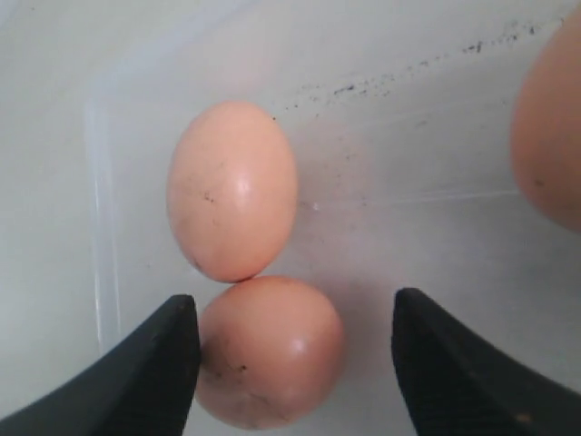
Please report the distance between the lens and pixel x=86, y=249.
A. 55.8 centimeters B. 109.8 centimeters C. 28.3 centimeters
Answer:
C
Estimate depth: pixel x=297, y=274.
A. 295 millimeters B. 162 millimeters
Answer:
B
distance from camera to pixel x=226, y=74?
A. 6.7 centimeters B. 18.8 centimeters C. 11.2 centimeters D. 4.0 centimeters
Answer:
B
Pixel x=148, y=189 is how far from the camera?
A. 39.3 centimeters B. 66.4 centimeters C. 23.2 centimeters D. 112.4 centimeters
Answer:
C
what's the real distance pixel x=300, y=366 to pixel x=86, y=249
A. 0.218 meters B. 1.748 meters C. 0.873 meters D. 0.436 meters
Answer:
A
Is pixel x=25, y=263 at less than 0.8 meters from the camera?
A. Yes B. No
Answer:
A
